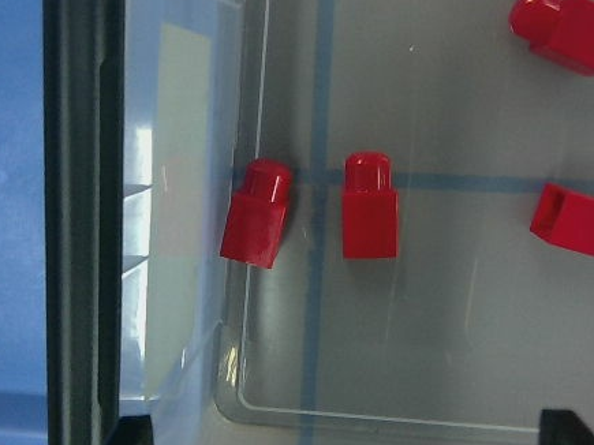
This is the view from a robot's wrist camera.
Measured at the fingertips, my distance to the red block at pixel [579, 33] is 26.2 cm.
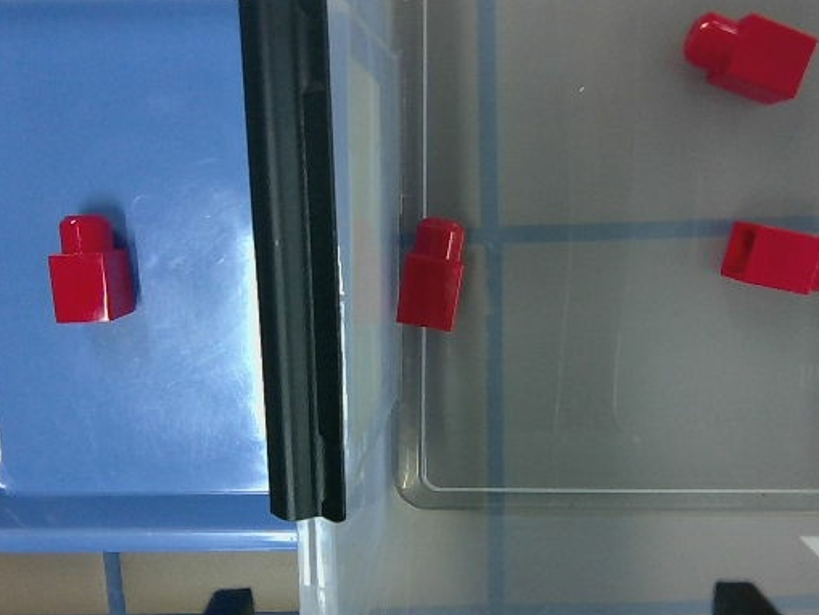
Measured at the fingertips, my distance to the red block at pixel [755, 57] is 32.5 cm.
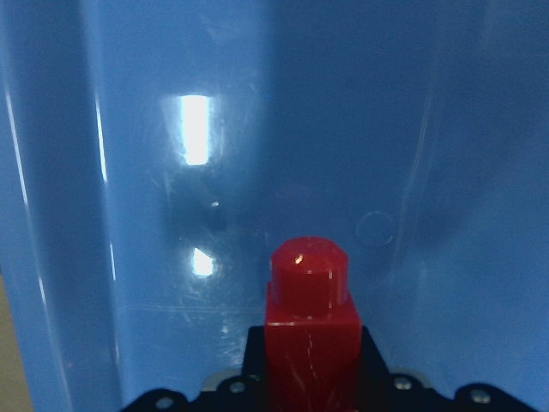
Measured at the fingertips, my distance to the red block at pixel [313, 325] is 3.8 cm.
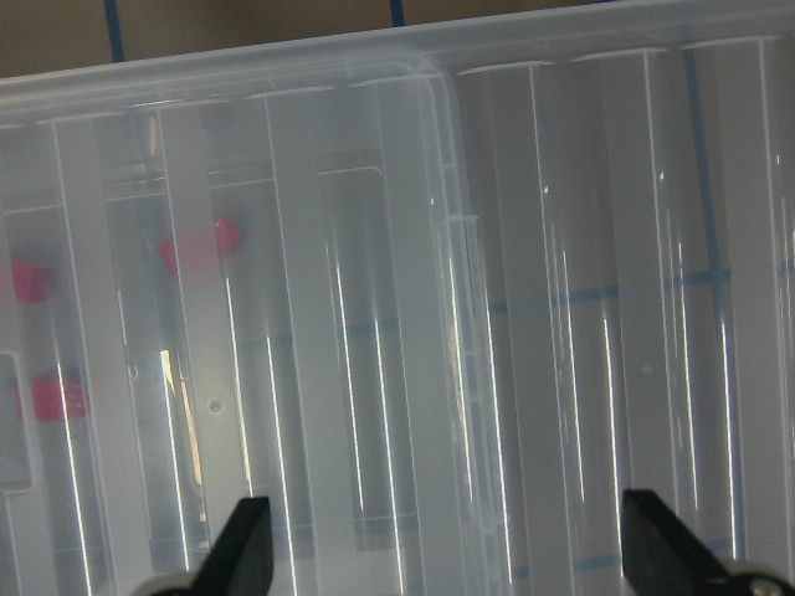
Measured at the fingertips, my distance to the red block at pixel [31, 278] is 38.7 cm.
